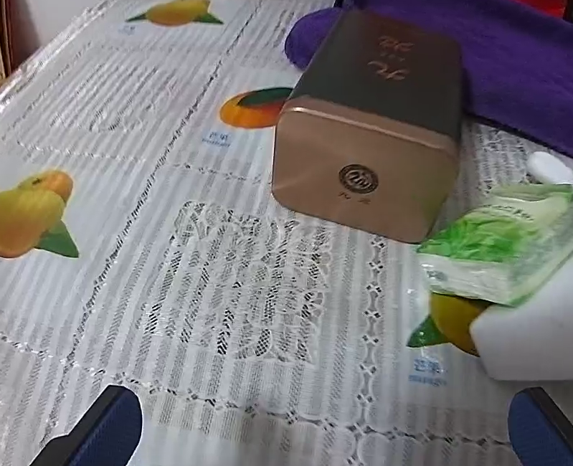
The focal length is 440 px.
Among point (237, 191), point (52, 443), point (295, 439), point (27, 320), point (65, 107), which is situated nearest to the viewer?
point (52, 443)

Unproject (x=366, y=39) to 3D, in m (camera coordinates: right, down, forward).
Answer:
(0.041, -0.105, 0.219)

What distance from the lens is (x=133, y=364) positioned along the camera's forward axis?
0.550ft

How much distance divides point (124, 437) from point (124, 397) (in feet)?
0.033

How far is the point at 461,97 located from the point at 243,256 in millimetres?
130

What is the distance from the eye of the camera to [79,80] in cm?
29.1

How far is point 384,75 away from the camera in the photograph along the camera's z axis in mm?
196

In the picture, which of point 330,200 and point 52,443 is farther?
point 330,200

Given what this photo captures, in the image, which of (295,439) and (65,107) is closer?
(295,439)

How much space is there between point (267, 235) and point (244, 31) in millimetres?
210

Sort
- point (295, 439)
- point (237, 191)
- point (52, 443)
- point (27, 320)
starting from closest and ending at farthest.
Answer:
point (52, 443)
point (295, 439)
point (27, 320)
point (237, 191)

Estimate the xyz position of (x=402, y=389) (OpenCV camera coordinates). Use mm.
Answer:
(47, 63, 167)

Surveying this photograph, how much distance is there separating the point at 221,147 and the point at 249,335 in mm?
118

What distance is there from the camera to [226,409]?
16.0 centimetres

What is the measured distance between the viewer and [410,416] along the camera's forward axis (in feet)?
0.524

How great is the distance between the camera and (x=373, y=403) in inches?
6.42

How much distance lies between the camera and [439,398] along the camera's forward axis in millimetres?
165

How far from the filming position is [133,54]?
313mm

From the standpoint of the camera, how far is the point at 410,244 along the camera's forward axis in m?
0.216

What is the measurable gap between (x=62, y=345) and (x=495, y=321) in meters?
0.185

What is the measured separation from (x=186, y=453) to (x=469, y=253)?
0.138 m

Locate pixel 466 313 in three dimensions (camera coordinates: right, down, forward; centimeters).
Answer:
(8.4, 3.7, 19.1)

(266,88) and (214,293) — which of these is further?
(266,88)
